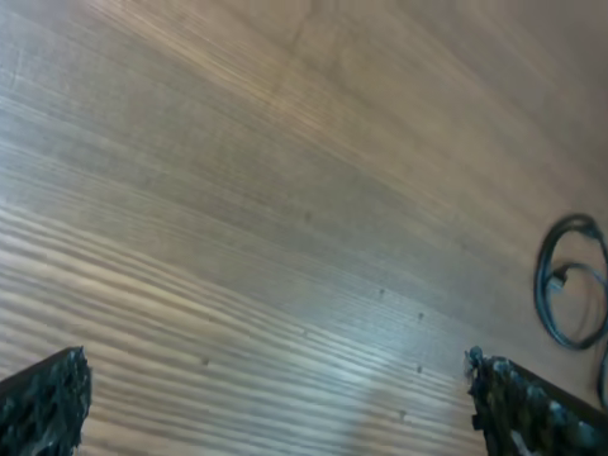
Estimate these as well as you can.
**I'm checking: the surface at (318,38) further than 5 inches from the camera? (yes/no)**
Yes

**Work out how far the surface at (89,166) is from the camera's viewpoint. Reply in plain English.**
I'd estimate 8.8 inches.

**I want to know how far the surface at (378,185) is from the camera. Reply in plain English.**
Close to 12.9 inches.

